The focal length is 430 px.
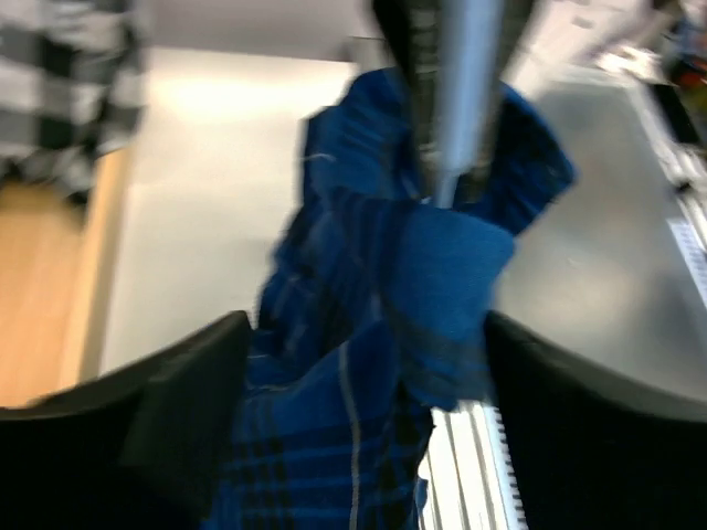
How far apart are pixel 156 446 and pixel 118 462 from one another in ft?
0.041

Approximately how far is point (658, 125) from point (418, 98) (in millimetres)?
861

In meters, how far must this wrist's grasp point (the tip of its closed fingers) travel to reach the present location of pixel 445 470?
0.372

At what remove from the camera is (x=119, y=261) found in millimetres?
471

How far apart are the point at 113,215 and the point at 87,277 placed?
8.2cm

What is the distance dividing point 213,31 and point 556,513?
706 mm

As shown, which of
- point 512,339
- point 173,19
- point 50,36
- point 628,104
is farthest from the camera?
point 628,104

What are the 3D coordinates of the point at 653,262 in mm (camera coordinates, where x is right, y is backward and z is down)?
(433, -629, -5)

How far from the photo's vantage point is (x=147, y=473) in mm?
82

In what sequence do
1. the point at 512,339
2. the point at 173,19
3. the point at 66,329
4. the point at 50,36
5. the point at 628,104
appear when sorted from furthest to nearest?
the point at 628,104, the point at 173,19, the point at 66,329, the point at 50,36, the point at 512,339

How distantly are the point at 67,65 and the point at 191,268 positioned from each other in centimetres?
22.5

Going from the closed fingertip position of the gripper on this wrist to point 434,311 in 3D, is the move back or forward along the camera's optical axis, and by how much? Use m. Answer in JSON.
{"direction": "back", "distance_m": 0.042}

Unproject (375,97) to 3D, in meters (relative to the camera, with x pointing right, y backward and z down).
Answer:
(0.007, -0.200, -0.078)

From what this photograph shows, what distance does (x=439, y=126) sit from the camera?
0.315ft

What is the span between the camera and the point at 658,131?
749 millimetres

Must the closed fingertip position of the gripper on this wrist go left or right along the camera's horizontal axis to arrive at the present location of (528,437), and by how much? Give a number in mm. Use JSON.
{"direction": "right", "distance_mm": 41}

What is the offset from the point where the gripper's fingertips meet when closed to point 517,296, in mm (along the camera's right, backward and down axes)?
(204, -408, 21)

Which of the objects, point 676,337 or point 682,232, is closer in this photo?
point 676,337

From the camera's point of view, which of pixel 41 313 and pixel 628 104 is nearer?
pixel 41 313

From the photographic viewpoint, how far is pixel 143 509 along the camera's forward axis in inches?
3.21

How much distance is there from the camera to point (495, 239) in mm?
108

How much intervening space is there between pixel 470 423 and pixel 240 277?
305 millimetres

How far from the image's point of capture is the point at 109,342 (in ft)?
1.429

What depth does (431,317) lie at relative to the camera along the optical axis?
0.353 ft

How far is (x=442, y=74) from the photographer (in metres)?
0.093

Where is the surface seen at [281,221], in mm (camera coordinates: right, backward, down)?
(-96, -533, -55)

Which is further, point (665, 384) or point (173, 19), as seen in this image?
point (173, 19)
